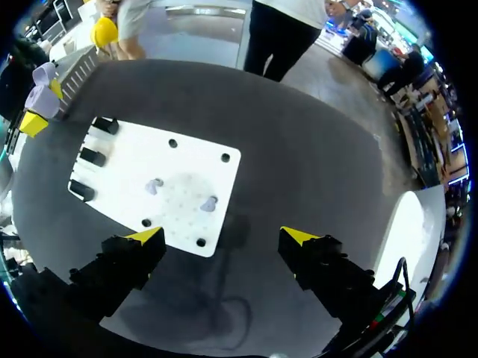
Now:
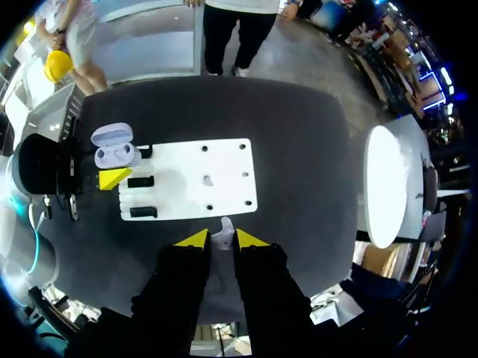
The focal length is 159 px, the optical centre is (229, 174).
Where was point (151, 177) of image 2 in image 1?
[103, 155]
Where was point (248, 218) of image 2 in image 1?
[193, 262]
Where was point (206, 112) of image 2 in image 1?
[199, 101]
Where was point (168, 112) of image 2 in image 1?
[157, 91]
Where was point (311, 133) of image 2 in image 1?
[336, 174]
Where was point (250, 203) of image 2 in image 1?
[203, 243]
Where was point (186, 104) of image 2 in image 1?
[181, 87]
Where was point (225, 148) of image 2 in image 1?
[201, 153]
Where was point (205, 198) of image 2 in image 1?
[146, 209]
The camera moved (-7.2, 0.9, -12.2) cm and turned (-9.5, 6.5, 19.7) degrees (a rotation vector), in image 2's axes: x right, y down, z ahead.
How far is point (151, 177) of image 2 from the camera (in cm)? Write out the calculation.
Match in image 1: (103, 155)
Lens distortion: too large to triangulate
Depth by eye ≈ 27.9 cm
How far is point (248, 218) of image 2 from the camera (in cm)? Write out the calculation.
Match in image 1: (193, 262)
Lens distortion: too large to triangulate
Depth by eye ≈ 32.7 cm
